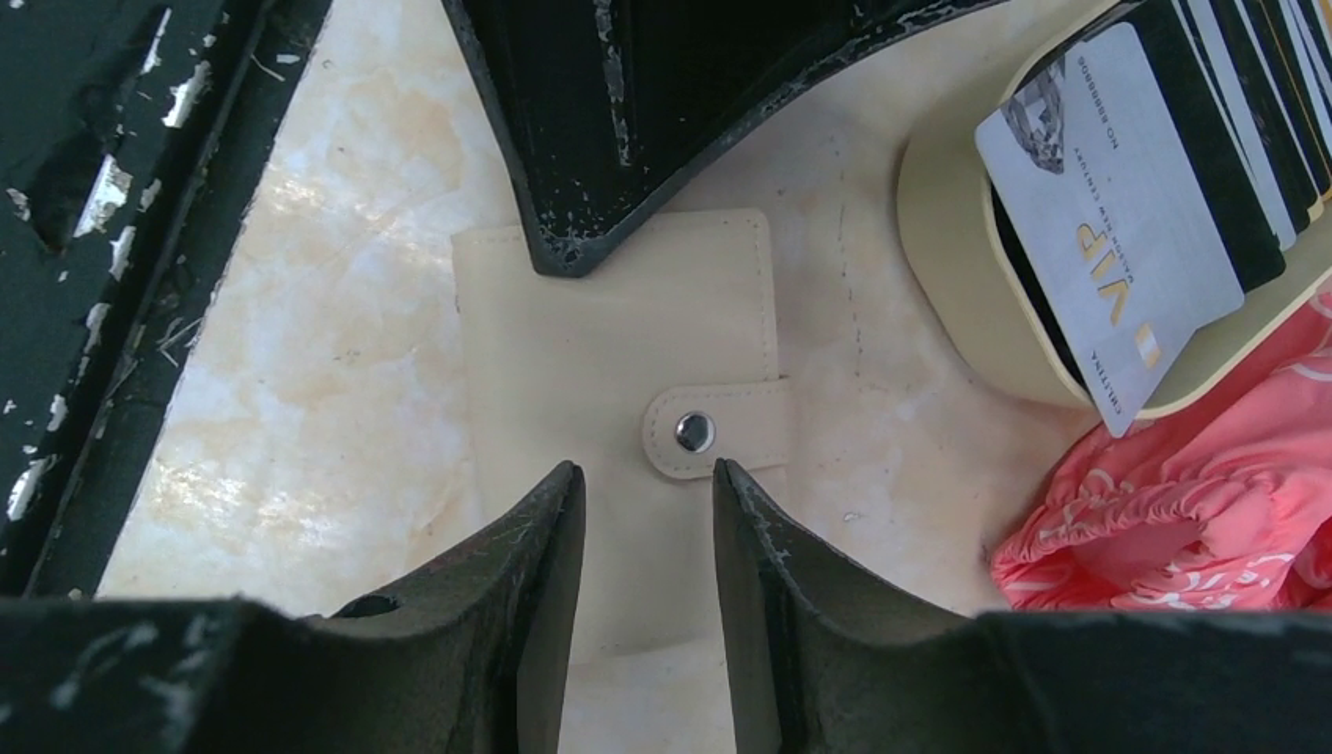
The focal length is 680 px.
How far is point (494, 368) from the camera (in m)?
0.17
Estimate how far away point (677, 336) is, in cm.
16.8
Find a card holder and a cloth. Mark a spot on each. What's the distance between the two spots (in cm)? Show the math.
Card holder: pixel (622, 360), depth ~ 16.6 cm
Cloth: pixel (1181, 519), depth ~ 15.7 cm
Offset in the image plane ~ 13.6 cm
Depth offset = 16.6 - 15.7 = 0.9 cm
Total distance = sqrt(offset in the image plane**2 + depth offset**2) = sqrt(13.6**2 + 0.9**2) = 13.6 cm
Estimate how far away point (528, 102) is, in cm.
11.9
